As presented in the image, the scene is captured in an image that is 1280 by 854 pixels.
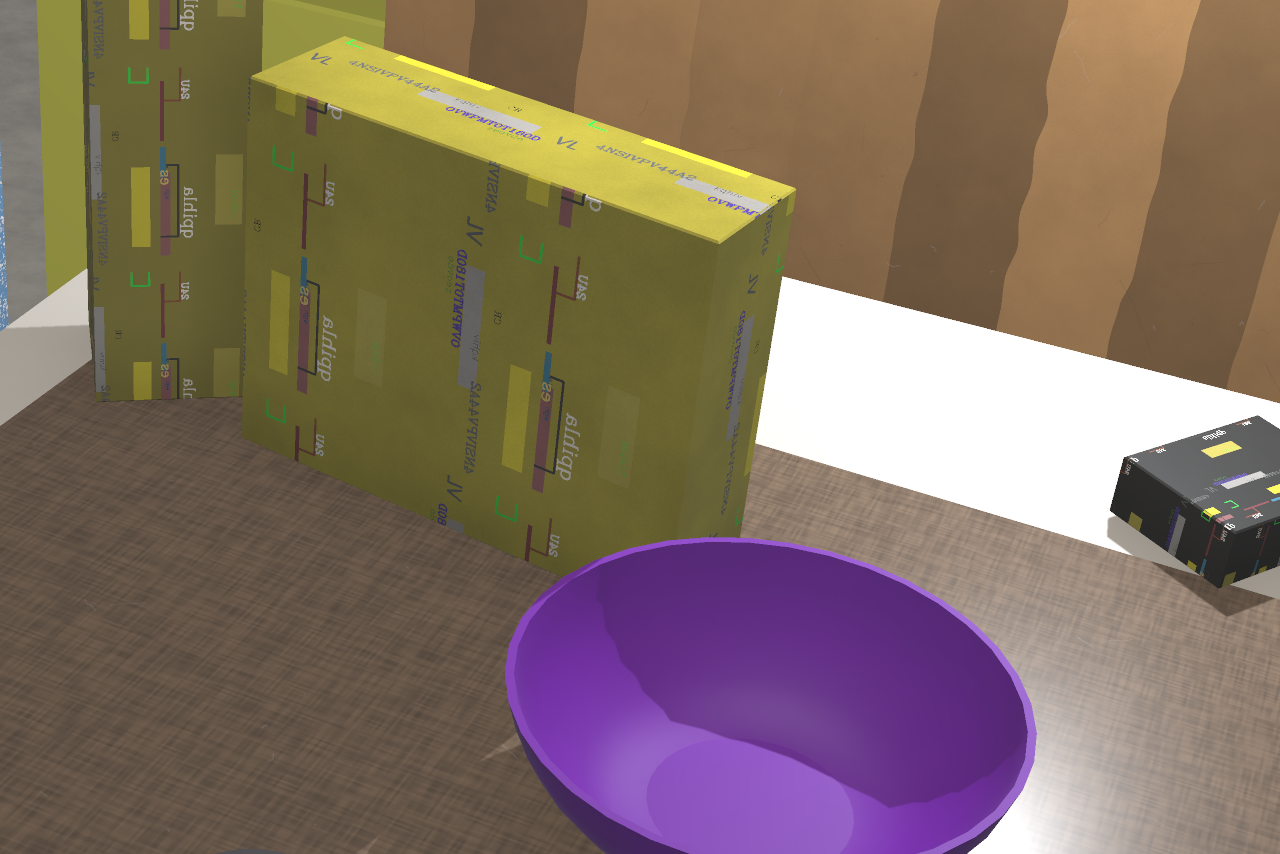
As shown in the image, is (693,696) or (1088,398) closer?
(693,696)

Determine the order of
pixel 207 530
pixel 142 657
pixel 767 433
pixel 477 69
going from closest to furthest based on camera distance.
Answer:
pixel 142 657 < pixel 207 530 < pixel 767 433 < pixel 477 69

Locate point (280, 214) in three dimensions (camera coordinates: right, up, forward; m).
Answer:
(-0.142, 0.084, 0.852)

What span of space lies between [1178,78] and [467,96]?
0.508m

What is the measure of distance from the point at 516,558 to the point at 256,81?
21.3cm

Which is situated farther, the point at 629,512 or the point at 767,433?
the point at 767,433

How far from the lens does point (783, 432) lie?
97.5cm

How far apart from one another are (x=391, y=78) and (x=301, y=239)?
0.073 m

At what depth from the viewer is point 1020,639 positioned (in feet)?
2.799

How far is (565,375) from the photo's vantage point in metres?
0.811

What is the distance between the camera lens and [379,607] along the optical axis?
0.824 metres

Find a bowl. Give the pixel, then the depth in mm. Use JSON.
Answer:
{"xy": [765, 705], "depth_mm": 786}

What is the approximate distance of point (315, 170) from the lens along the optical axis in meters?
0.833

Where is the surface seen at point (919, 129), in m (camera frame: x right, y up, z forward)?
(0.162, 0.173, 1.249)

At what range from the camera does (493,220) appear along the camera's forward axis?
798mm

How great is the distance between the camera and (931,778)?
2.452 feet

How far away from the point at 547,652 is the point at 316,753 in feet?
0.288

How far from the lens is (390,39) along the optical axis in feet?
4.388
